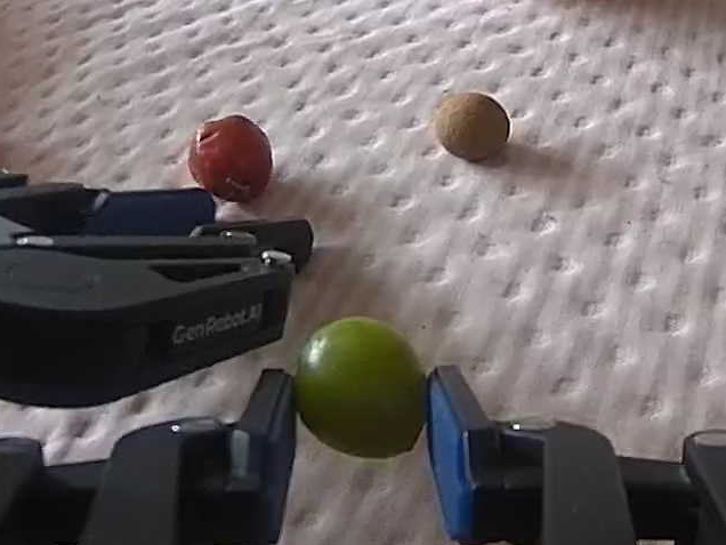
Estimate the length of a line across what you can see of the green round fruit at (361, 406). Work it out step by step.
Real size ≈ 2.3 cm
Edges: (361, 318), (361, 458)
Size in the image = 458 − 318 = 140 px
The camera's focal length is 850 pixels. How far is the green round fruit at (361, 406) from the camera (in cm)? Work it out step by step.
Depth = focal length × real size ÷ size in the image = 850 × 2.3 ÷ 140 = 14.0 cm
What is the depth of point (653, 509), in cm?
8.4
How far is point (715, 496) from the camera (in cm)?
7.6
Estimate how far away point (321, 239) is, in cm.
28.6
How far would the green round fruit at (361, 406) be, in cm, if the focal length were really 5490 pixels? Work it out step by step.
Depth = focal length × real size ÷ size in the image = 5490 × 2.3 ÷ 140 = 90.2 cm
